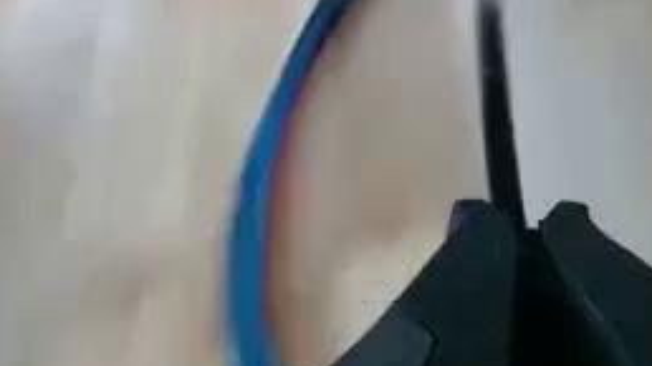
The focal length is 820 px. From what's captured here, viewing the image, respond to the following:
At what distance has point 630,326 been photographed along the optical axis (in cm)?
6.8

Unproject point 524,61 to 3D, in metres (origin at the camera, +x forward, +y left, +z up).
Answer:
(0.233, -0.058, 0.035)

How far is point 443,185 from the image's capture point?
21.5 centimetres

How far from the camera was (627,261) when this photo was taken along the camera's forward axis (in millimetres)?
82

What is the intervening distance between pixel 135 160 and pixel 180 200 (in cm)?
2.8

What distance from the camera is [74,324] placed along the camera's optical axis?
230 mm

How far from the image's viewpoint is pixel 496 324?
2.78 inches

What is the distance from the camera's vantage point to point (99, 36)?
0.322 metres

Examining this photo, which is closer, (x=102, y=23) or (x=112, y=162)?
(x=112, y=162)

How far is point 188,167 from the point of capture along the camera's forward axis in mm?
255

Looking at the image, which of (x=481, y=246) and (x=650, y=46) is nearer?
(x=481, y=246)

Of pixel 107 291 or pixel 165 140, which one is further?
pixel 165 140

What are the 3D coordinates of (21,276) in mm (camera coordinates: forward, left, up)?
(250, 85, -25)

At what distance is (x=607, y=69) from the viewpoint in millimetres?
219

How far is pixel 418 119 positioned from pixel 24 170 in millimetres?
133

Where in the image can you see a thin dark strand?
(494, 89)

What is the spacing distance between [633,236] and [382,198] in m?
0.066

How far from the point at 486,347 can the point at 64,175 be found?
0.227 meters

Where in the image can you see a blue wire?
(256, 175)
